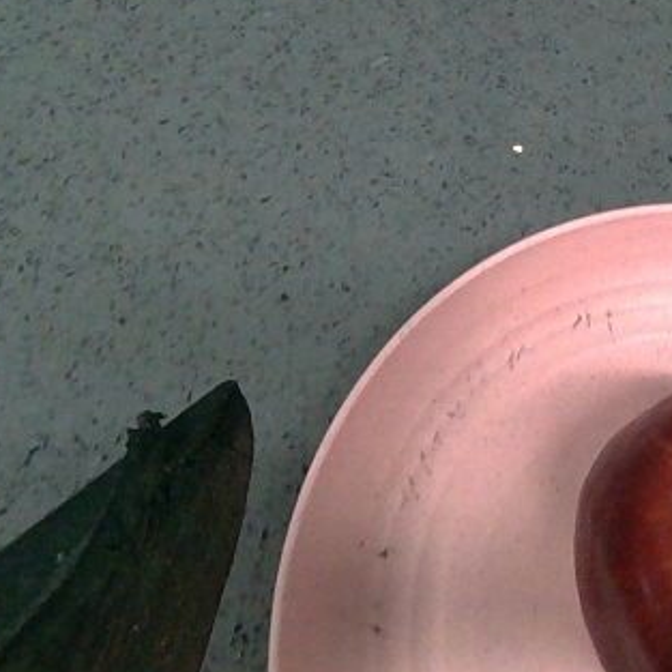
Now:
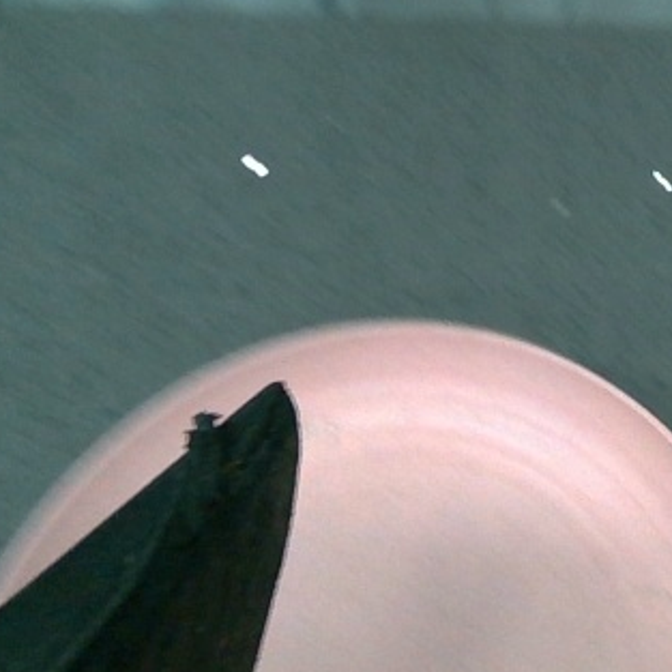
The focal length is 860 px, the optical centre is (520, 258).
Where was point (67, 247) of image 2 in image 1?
[246, 74]
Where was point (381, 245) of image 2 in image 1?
[620, 91]
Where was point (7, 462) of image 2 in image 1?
[226, 343]
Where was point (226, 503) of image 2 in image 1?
on the gripper
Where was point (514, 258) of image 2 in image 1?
out of view
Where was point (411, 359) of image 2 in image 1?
out of view
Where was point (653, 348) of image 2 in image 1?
out of view
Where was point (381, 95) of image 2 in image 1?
out of view
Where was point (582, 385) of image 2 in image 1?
out of view
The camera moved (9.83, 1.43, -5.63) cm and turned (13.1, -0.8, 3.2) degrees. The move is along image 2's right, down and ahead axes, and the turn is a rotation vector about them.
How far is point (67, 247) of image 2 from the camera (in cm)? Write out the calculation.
Same point in image 1: (246, 74)
Lens distortion: small
With the camera's turn undone = (246, 74) rotated by (-13.1, 0.8, -3.2) degrees = (260, 288)
Parallax in x = 260 - 67 = 193 px
Pixels from centre = 260 - 520 = -260 px
Depth = (focal length * move right - pixels from centre * move ahead) / parallax = (860 * 9.83 - (-260) * (-5.63)) / 193 = (8453.8 - 1463.8) / 193 = 6990 / 193 = 36.2 cm
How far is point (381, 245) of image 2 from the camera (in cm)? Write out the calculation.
Same point in image 1: (620, 91)
Lens distortion: small
With the camera's turn undone = (620, 91) rotated by (-13.1, 0.8, -3.2) degrees = (626, 284)
Parallax in x = 626 - 381 = 245 px
Pixels from centre = 626 - 520 = 106 px
Depth = (focal length * move right - pixels from centre * move ahead) / parallax = (860 * 9.83 - 106 * (-5.63)) / 245 = (8453.8 - (-596.78)) / 245 = 9050.58 / 245 = 36.9 cm
